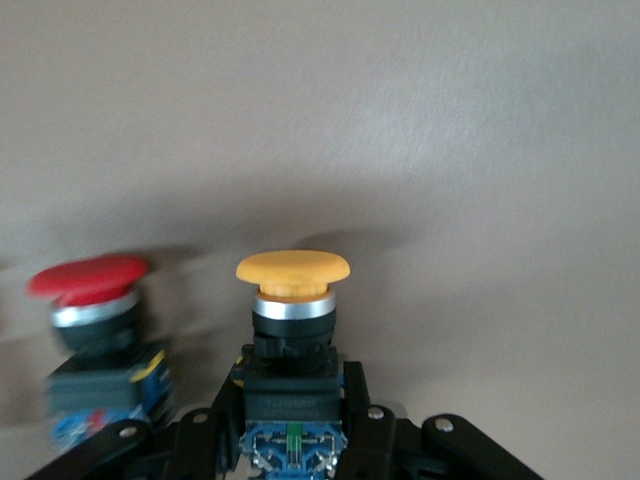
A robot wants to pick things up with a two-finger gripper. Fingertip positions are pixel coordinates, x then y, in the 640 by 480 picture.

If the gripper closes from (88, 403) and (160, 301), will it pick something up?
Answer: No

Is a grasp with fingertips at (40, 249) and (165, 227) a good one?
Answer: No

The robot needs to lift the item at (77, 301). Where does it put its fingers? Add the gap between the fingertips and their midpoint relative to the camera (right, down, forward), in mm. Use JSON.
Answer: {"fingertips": [[92, 242], [152, 433]], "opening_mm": 90, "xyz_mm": [-87, 44, 168]}

